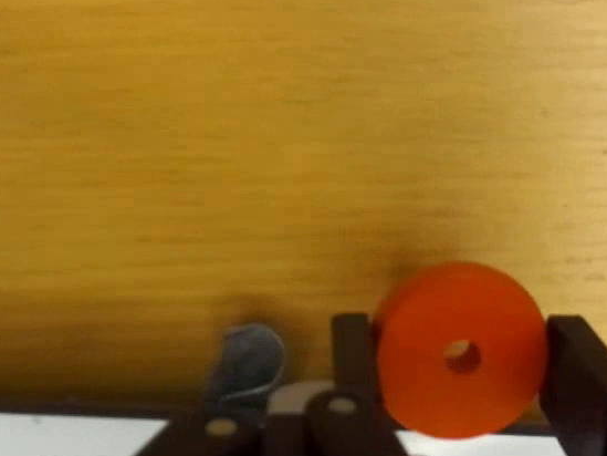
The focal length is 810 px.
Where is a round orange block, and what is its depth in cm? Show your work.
Pixel: (461, 323)
Endpoints: (456, 262), (467, 438)
Size in pixels = √((467 - 456)² + (438 - 262)²) = 176 px
True size ≈ 3.6 cm
Depth = focal length × true size / size in pixels = 810 × 3.6 / 176 = 16.6 cm
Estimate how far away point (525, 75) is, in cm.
18.3
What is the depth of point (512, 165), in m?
0.188
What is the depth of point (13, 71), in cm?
16.8
